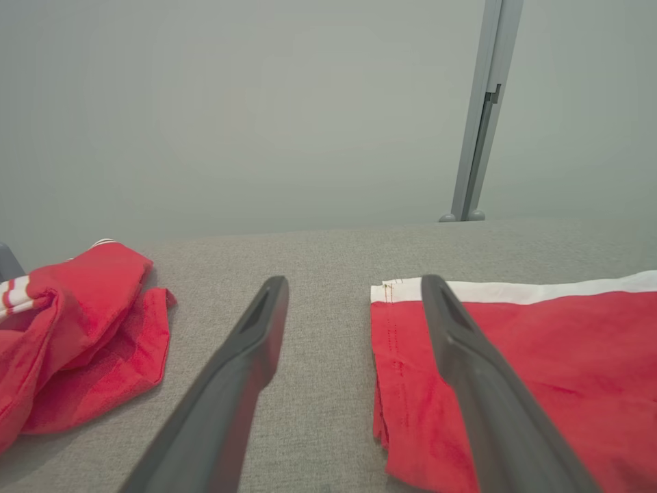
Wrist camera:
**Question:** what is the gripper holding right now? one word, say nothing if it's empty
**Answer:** Nothing

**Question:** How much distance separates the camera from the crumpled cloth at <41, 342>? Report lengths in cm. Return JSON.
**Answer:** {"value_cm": 18.3}

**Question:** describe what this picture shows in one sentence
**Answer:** Two open gripper fingers are over a grey fabric-like surface with red and white cloth items on the left and right, and a grey post stands against a plain pale background.

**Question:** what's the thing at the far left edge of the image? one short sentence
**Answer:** It's a crumpled piece of red fabric with white stripes.

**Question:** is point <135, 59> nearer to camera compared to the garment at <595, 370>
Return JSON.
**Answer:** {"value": false}

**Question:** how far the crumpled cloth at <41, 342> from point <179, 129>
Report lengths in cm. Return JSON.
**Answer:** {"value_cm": 52.3}

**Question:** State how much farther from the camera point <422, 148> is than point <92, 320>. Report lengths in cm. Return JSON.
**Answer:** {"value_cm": 43.6}

